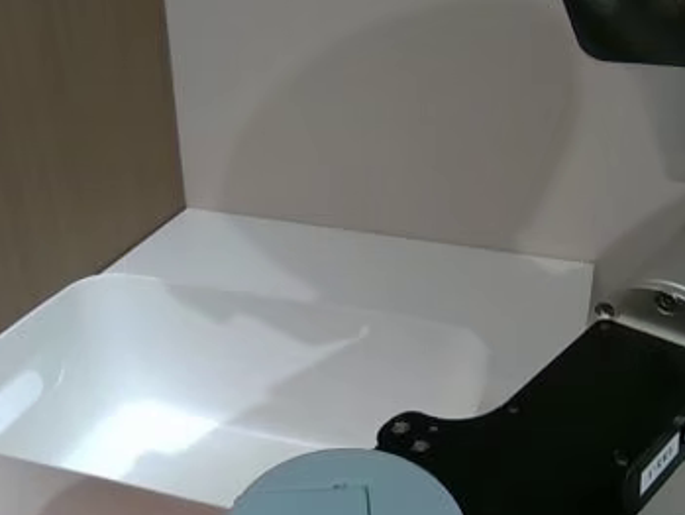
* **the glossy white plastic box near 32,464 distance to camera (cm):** 37.9
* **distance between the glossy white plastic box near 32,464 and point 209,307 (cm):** 19.3
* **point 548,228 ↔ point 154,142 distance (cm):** 44.2
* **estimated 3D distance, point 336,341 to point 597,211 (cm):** 37.8
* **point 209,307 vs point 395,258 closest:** point 209,307
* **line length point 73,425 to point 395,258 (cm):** 39.3
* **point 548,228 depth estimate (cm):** 80.9
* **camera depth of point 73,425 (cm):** 55.3
